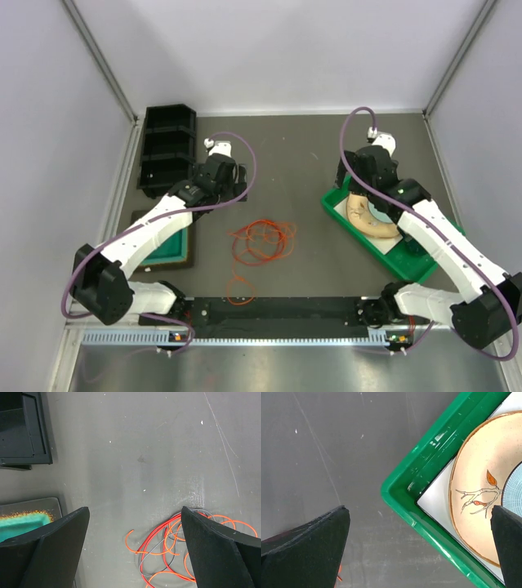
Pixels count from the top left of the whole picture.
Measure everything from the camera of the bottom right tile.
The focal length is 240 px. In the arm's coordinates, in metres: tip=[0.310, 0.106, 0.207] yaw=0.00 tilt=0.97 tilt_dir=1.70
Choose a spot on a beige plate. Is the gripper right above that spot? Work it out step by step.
Beige plate: at (504, 464)
Going straight down, the gripper lands at: (444, 503)
Offset right in the image: about 0.078 m
Offset up in the image: about 0.050 m
Image right, in the arm's axes = (cos(yaw), sin(yaw)) = (cos(0.00), sin(0.00)) = (1.000, 0.000)
Image up, in the arm's axes = (-sin(yaw), cos(yaw)) = (0.000, 1.000)
Move = offset right * image right + offset up * image up = 0.078 * (1.000, 0.000) + 0.050 * (0.000, 1.000) = (0.078, 0.050) m
Target = tip + move = (0.310, 0.106) + (0.078, 0.050) = (0.388, 0.156) m
Distance to move = sqrt(0.078^2 + 0.050^2) = 0.093 m
Lined up (within 0.02 m)? 0.093 >= 0.02, so no
